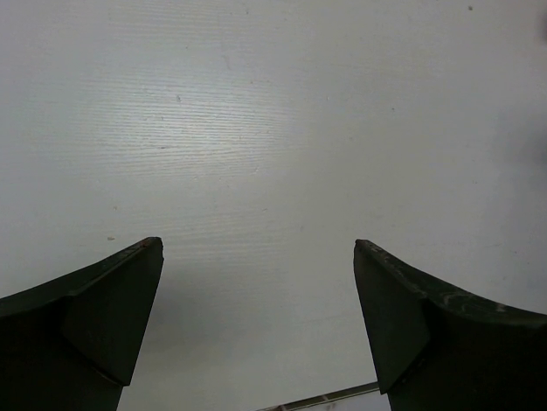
From the viewpoint of this photo, pixel x=501, y=184 is 48.8 centimeters away.
For pixel x=47, y=275 versus pixel x=46, y=290, closer to the camera is pixel x=46, y=290.
Seen from the camera, pixel x=488, y=14 lies at a depth of 46.6 centimeters.
Depth-wise, pixel x=113, y=45 exceeds pixel x=391, y=296 by 21.7 centimeters.
